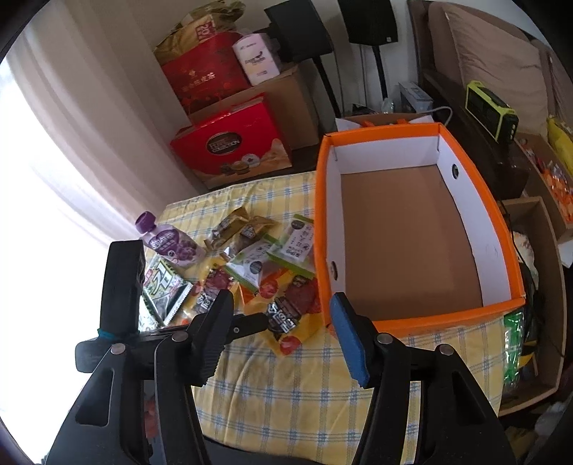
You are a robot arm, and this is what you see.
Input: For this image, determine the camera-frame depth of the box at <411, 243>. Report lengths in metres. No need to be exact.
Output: ~0.23 m
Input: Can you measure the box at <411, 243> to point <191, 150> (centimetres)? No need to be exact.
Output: ~65 cm
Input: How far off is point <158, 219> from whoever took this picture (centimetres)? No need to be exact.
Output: ~49 cm
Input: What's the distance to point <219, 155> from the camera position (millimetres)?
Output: ~632 mm
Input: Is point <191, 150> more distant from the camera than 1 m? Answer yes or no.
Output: no
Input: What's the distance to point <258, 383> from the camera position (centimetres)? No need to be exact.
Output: ~20 cm
